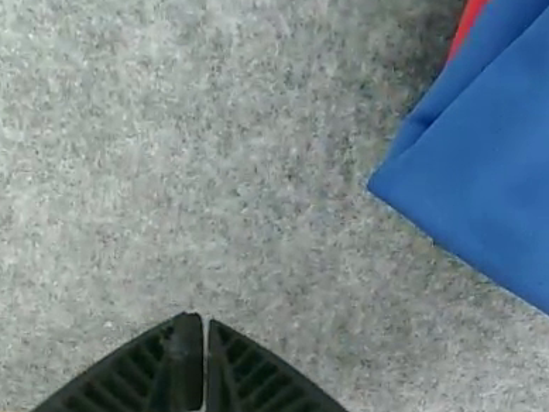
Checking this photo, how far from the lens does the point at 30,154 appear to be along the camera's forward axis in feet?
0.708

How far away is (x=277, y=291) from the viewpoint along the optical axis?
0.237 metres

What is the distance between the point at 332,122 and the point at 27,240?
0.381 ft

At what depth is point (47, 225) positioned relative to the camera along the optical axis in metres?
0.224

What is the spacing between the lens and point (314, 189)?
0.740ft

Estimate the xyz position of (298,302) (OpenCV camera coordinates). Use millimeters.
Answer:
(9, 37, 239)

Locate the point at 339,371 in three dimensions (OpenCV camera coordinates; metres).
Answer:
(0.026, 0.065, 0.249)

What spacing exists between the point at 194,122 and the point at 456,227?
0.307ft

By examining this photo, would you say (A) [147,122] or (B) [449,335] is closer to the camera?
(A) [147,122]

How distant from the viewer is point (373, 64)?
0.698 ft

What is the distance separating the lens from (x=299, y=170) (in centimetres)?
22.3

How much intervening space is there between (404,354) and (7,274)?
6.02 inches

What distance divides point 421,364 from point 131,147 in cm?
13.8

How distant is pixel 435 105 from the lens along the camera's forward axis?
0.585ft

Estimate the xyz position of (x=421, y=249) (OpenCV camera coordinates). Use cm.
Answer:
(5.4, 1.6, 23.5)

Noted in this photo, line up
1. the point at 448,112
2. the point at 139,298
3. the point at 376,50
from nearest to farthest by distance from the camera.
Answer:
1. the point at 448,112
2. the point at 376,50
3. the point at 139,298

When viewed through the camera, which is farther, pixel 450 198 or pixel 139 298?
pixel 139 298

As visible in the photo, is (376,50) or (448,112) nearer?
(448,112)

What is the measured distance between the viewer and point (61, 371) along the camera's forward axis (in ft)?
0.791

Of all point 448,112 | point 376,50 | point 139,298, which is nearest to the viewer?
point 448,112

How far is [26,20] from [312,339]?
15.1 centimetres

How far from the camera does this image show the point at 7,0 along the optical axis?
0.200 meters

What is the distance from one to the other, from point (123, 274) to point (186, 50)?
8.4 centimetres
